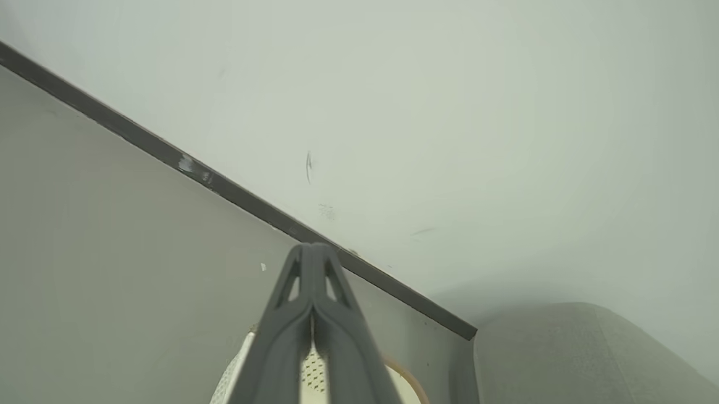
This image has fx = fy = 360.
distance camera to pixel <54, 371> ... 37 cm
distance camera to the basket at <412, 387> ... 50 cm
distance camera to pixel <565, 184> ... 60 cm
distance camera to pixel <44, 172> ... 50 cm
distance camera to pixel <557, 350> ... 57 cm
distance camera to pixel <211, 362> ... 49 cm
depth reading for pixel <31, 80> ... 57 cm
